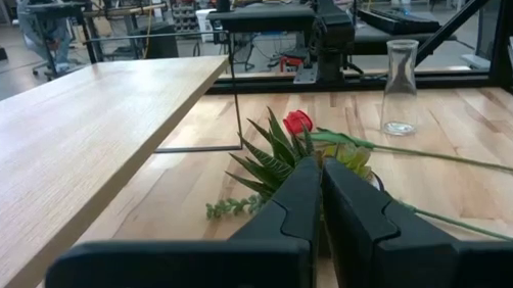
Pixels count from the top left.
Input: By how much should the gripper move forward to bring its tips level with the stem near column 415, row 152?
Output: It's 348 millimetres.
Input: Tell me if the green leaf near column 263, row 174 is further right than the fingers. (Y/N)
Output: N.
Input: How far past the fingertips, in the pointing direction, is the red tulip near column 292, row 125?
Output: Roughly 418 millimetres.
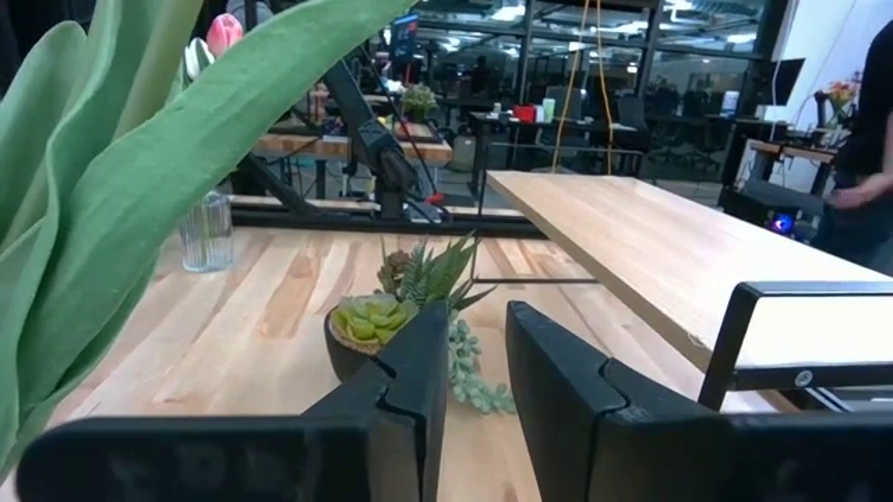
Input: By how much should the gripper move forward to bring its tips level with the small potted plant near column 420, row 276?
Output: It's 237 millimetres.
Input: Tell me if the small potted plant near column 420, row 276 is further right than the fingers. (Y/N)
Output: N.
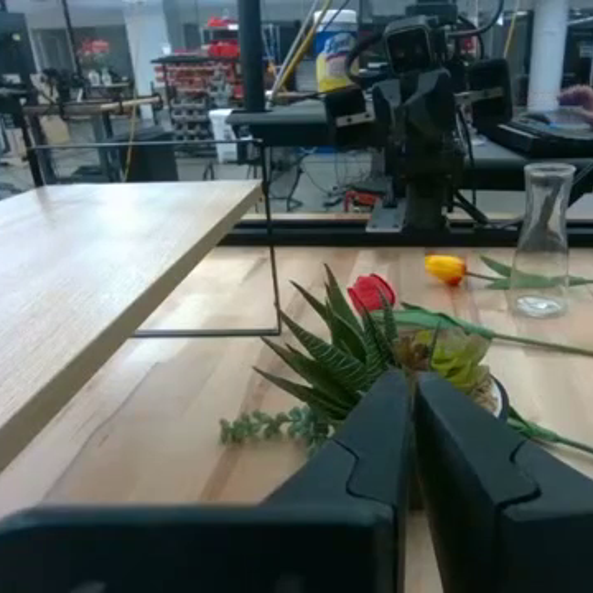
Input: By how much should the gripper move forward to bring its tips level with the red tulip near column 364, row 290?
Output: It's 427 millimetres.
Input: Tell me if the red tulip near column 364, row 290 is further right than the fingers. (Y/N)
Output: N.
